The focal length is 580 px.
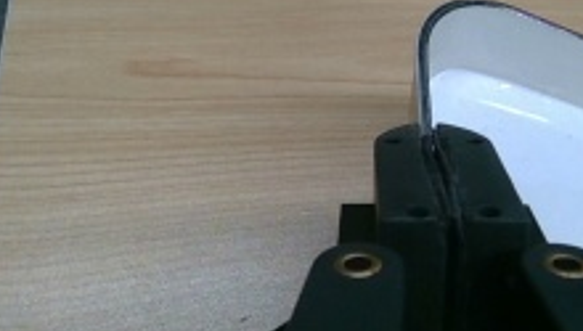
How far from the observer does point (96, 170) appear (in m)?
0.170

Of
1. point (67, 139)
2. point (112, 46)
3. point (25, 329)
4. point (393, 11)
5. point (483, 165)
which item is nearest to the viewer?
point (483, 165)

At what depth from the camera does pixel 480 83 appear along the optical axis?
18.5cm

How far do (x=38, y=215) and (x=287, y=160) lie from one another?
0.224 feet

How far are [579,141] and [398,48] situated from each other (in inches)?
2.89

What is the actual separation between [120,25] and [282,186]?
0.083 metres

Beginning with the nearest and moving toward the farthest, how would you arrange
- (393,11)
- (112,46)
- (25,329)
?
(25,329) → (112,46) → (393,11)

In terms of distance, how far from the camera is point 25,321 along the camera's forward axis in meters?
0.145

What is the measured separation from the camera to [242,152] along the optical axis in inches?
7.04

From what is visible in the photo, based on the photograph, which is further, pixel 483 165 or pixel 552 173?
pixel 552 173

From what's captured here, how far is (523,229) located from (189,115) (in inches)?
5.04

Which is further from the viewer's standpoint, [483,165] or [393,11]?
[393,11]

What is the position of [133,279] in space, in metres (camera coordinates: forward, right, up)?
(0.153, -0.039, -0.029)

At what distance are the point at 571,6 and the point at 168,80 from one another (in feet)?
0.589

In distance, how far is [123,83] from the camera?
189 mm

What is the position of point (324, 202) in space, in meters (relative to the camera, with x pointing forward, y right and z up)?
(0.171, 0.010, -0.011)

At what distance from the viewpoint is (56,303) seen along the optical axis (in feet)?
0.486

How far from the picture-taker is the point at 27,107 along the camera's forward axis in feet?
0.591

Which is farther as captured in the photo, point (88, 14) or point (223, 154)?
point (88, 14)

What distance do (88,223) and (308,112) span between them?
0.241ft

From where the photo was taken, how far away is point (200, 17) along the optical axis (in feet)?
0.689

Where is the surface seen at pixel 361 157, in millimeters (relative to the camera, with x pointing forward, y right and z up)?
(183, 23, 3)

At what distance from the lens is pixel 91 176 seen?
169mm
